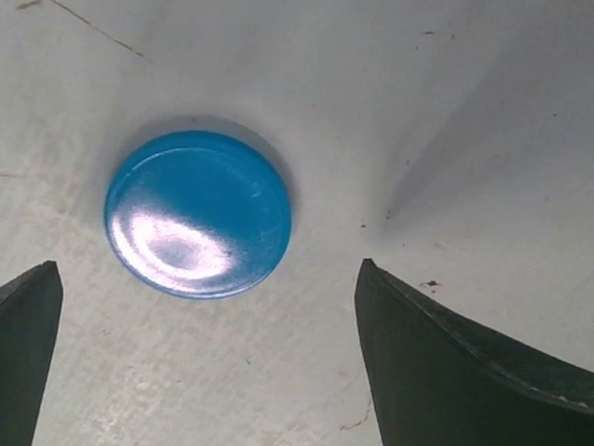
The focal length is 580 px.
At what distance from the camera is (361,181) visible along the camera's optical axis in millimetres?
153

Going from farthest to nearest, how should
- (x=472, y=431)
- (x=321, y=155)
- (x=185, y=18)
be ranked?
1. (x=321, y=155)
2. (x=185, y=18)
3. (x=472, y=431)

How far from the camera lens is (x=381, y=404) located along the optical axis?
130mm

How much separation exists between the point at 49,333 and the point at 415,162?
99 mm

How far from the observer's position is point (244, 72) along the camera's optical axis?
0.446 ft

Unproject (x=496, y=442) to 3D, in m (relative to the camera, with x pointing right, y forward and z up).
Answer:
(0.026, 0.081, -0.029)

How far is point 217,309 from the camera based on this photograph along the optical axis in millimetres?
174

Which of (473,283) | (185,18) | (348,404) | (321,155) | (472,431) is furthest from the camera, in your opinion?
(348,404)

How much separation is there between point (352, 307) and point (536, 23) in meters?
0.088

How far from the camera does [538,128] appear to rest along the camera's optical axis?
147 millimetres

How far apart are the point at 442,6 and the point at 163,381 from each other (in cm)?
13.9

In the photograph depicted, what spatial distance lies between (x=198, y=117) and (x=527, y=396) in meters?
0.096

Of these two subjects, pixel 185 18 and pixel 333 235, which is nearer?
pixel 185 18

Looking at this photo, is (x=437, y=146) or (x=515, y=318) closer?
(x=437, y=146)

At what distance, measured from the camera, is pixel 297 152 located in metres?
0.148

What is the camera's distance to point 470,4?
0.131m

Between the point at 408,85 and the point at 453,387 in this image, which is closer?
the point at 453,387

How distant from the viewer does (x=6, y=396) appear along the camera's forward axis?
0.102m

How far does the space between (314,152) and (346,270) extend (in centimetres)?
3.8

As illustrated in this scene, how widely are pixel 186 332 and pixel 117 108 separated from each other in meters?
0.075

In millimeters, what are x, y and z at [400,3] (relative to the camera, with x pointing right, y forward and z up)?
(22, 130, 48)

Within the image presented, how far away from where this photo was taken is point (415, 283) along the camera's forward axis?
0.171 m

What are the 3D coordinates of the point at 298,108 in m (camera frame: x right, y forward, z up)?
(0.000, 0.141, 0.028)
